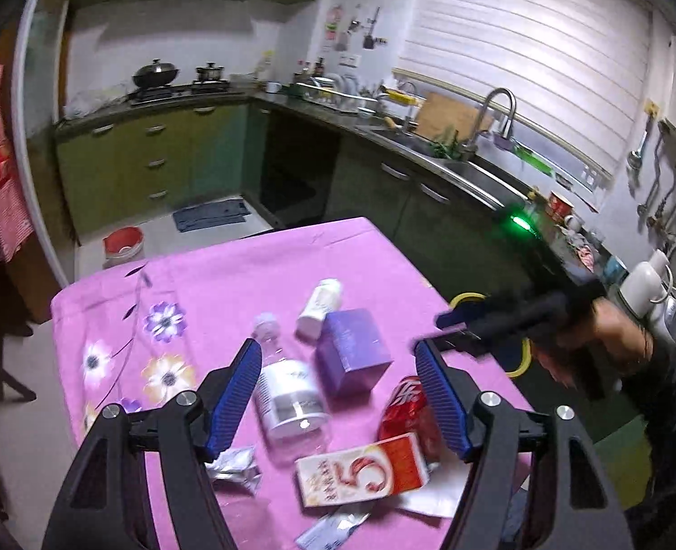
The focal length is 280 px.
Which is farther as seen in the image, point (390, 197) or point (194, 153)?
point (194, 153)

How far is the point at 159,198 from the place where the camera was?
1477 mm

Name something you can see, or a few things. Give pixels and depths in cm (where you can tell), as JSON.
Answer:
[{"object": "sink", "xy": [476, 164]}, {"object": "red bucket", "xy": [124, 243], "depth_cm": 115.7}, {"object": "clear plastic bottle", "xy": [286, 385]}, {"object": "crushed red can", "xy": [408, 412], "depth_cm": 25.8}, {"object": "pink flowered tablecloth", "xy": [232, 268], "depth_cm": 41.7}, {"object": "purple box", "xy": [352, 351], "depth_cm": 27.9}]

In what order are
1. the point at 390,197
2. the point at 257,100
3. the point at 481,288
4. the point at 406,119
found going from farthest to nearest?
the point at 257,100, the point at 406,119, the point at 390,197, the point at 481,288

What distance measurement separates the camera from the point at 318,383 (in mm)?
323

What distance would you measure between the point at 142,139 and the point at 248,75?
108.7 cm

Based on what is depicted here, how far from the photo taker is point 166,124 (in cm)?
120.1

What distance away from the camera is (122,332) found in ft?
0.95

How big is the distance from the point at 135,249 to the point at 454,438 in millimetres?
1493

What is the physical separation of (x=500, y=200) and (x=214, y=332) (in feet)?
3.13

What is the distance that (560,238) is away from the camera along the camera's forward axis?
0.76 metres

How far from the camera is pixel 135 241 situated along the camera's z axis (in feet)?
3.87

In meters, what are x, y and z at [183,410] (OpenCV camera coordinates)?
(-0.049, 0.043, 0.071)

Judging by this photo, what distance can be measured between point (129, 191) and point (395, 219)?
1.53 m

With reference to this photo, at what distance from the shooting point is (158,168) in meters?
1.34

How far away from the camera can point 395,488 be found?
6.94 inches

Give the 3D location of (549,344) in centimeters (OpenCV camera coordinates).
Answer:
(17.7, 5.8, 17.7)

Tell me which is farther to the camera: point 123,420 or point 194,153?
point 194,153
